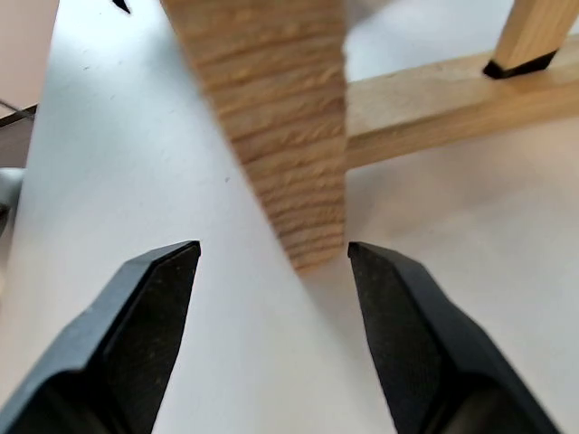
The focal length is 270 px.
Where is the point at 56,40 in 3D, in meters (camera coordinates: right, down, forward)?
(-0.230, -0.194, 0.270)

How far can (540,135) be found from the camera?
0.14m

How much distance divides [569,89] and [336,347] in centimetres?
14.9

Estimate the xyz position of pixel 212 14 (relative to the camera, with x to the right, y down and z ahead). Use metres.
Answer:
(-0.012, -0.037, 0.046)

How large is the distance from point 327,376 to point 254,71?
0.330 ft

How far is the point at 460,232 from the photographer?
0.387ft

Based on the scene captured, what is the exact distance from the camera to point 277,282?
0.408ft

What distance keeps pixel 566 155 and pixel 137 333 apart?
18.7 centimetres

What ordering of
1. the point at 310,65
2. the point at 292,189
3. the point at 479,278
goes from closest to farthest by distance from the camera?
1. the point at 310,65
2. the point at 292,189
3. the point at 479,278

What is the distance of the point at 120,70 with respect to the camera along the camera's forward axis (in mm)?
223

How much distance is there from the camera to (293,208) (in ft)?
0.29

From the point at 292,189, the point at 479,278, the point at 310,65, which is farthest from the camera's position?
the point at 479,278

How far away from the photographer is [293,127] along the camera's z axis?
0.07 meters

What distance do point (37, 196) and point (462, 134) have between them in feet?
0.80

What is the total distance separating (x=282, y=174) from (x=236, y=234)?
0.07 meters

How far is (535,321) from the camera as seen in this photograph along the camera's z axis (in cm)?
9.9

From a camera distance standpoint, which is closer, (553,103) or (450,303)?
(450,303)

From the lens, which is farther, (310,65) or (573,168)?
(573,168)

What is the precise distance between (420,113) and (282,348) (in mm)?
112

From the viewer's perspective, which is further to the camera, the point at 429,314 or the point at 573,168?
the point at 573,168

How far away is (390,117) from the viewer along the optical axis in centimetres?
11.5

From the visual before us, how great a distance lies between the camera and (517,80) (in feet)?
0.39

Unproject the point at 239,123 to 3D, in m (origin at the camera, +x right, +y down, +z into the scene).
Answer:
(-0.010, -0.025, 0.062)
